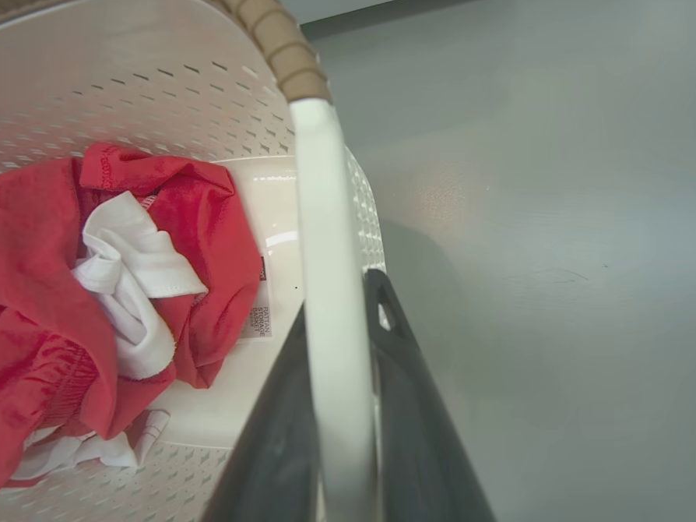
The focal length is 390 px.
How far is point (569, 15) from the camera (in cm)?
20.8
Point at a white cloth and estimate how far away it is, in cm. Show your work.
Location: (135, 269)
Opposite edges: (103, 203), (173, 352)
Size in the image = sqrt((173 - 103)**2 + (352 - 203)**2) = 165 px
Actual size ~ 8.4 cm
Depth = focal length * actual size / size in the image = 390 * 8.4 / 165 = 19.9 cm
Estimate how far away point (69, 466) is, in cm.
21.5
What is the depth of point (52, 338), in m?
0.175
